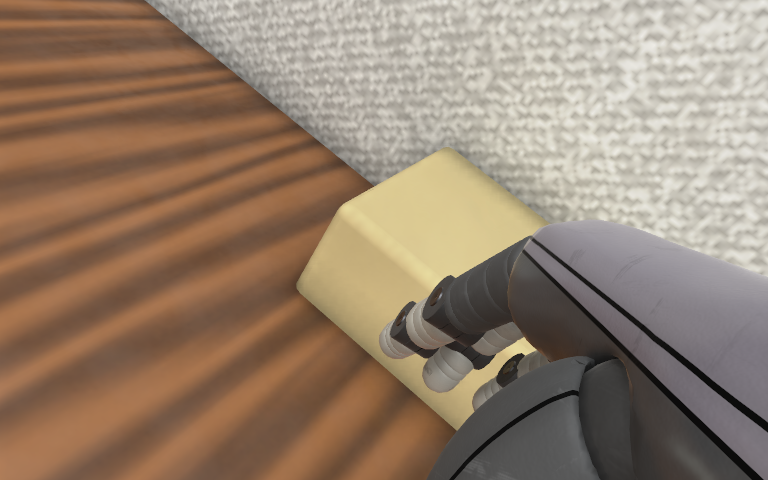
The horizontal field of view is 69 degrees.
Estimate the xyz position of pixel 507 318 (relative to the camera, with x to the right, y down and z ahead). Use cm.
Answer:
(3.2, 2.0, 14.3)

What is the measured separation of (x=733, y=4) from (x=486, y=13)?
7.37 inches

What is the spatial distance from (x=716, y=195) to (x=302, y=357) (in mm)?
357

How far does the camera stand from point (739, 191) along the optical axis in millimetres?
448

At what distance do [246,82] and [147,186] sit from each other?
24.3 cm

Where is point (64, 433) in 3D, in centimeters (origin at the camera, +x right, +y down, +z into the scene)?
(-16.4, 9.9, 28.5)

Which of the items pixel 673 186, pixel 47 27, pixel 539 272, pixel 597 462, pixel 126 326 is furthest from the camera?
pixel 47 27

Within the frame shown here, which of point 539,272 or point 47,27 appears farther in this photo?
point 47,27

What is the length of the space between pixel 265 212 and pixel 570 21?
0.997 feet

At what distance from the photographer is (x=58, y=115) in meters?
0.45

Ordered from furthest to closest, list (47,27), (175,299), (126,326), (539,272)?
(47,27) → (175,299) → (126,326) → (539,272)

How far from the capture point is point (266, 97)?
635 millimetres

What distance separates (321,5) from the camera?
1.845 ft

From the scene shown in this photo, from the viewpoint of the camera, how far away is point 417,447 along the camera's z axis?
38.3cm

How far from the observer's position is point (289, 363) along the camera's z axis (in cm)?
38.4

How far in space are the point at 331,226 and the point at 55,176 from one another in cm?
20.5

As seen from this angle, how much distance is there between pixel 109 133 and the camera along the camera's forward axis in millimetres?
467

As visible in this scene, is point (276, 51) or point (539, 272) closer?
point (539, 272)

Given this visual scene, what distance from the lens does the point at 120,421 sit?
0.30 m

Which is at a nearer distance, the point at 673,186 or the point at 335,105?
the point at 673,186

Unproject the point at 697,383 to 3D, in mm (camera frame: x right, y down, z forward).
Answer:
(33, 15, 59)

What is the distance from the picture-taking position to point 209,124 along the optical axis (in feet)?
1.79

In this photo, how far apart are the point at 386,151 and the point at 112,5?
35.2 centimetres
